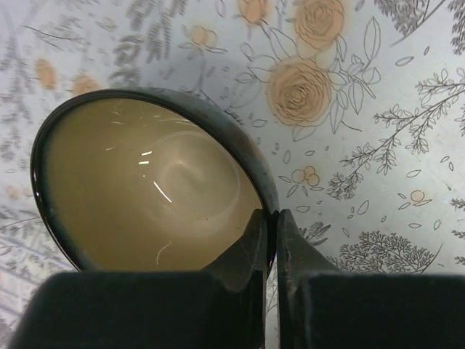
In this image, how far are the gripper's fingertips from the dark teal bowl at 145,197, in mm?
roughly 81 mm
